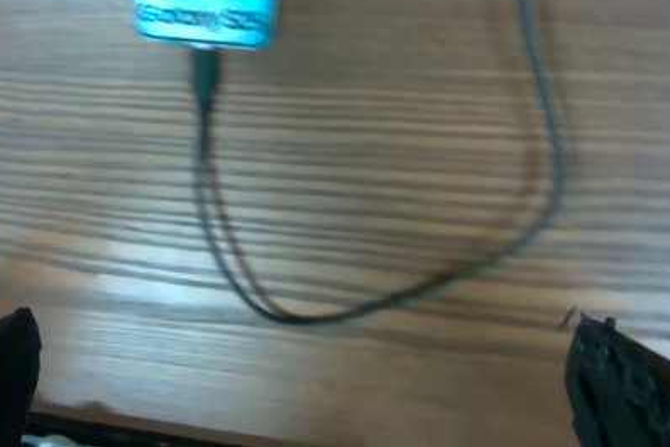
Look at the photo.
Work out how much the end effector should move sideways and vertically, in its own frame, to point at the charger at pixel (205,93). 52 mm left, then 24 mm down
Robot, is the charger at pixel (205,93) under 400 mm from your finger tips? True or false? true
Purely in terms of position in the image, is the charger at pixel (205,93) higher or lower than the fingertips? higher
